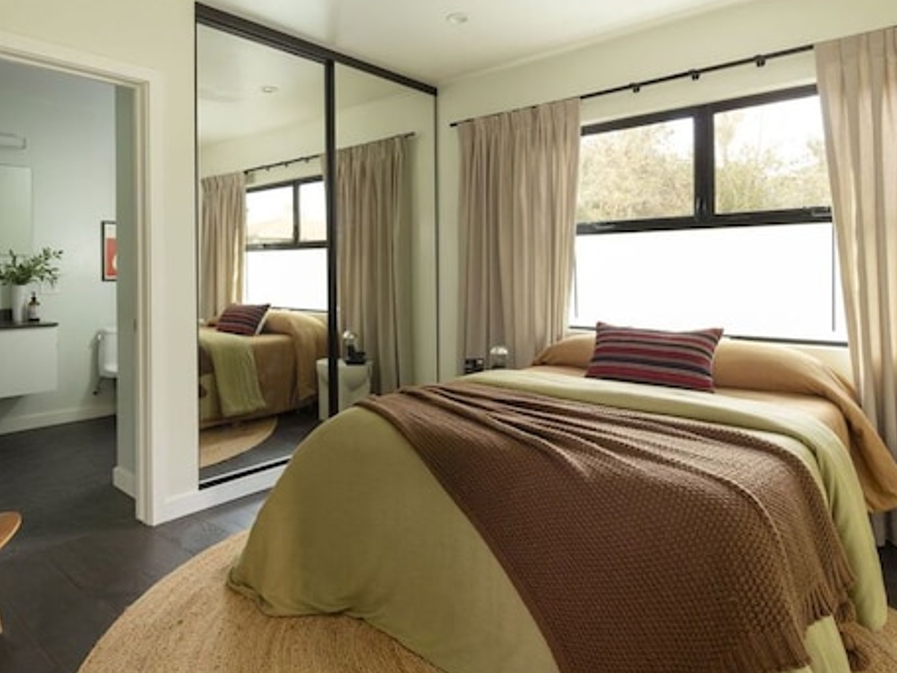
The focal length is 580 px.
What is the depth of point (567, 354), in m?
3.242
